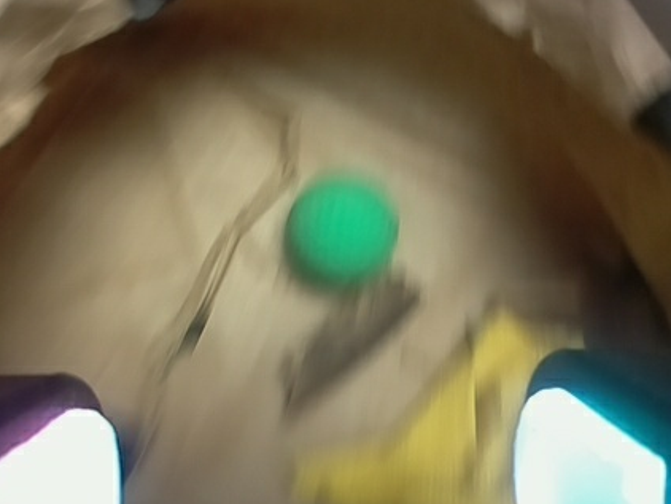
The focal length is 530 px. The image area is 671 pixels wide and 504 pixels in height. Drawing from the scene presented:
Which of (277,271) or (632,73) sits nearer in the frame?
(632,73)

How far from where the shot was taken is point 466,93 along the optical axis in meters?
0.224

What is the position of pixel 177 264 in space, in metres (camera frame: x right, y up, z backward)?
(-0.060, -0.005, -0.198)

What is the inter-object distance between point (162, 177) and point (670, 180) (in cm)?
17.2

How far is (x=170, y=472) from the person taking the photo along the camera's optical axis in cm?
18.6

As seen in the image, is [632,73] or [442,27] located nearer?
[632,73]

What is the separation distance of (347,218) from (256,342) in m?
0.058

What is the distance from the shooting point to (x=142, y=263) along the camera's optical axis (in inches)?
7.70

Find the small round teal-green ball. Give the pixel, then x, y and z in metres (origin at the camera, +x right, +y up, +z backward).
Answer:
[342,232], at (0.003, 0.007, -0.189)

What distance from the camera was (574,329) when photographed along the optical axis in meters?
0.214

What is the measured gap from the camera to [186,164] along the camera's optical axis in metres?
0.206

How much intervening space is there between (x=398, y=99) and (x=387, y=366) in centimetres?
11.1

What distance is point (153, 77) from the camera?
0.208 metres

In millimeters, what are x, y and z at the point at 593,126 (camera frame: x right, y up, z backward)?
(83, 40, -169)

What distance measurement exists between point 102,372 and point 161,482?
0.146 ft

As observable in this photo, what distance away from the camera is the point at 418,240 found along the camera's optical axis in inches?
8.66

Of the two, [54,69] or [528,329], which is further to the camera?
[528,329]

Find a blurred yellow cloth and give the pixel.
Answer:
(444, 468)

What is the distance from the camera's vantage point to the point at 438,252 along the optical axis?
0.221 meters
